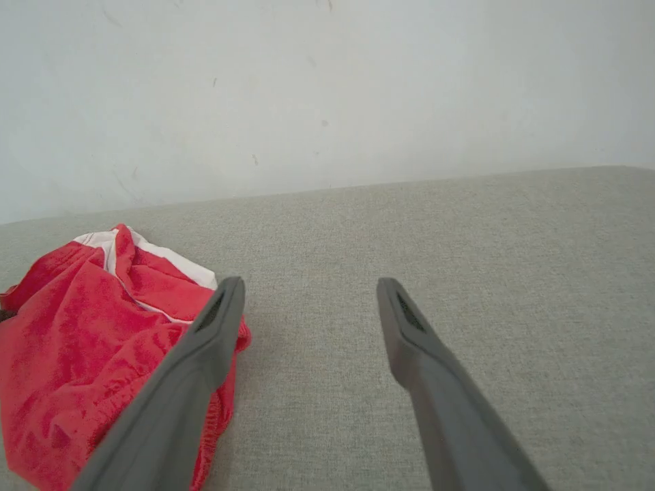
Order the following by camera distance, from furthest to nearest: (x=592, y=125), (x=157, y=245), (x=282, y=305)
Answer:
(x=592, y=125) → (x=157, y=245) → (x=282, y=305)

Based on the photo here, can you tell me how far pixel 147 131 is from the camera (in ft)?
1.76

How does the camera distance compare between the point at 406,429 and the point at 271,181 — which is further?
the point at 271,181

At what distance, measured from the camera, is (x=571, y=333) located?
233mm

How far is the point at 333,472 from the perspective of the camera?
0.602 ft

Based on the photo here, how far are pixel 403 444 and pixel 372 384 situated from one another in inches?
1.46

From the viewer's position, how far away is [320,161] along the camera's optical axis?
0.56 metres

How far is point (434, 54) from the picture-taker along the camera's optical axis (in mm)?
455

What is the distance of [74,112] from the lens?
51.6 cm

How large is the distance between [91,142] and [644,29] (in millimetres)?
830

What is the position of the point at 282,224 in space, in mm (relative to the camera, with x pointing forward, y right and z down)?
(375, -51, -23)

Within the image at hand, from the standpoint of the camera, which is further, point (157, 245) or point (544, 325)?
point (157, 245)

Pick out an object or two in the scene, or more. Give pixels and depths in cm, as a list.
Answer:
- pale wall (314, 88): 48.7 cm

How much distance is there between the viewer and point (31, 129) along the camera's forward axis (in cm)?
53.5

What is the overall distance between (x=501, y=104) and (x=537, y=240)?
280 mm

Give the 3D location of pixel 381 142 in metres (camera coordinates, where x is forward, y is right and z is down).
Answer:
(0.539, 0.085, -0.164)

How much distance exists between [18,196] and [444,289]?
806mm

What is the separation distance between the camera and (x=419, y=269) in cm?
29.3
